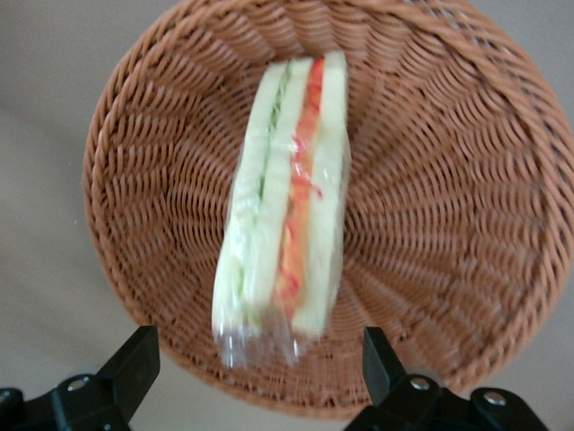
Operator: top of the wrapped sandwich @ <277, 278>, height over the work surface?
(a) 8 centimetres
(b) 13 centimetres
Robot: (b) 13 centimetres
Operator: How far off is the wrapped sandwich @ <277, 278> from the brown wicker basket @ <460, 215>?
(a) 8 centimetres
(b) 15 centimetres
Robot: (b) 15 centimetres
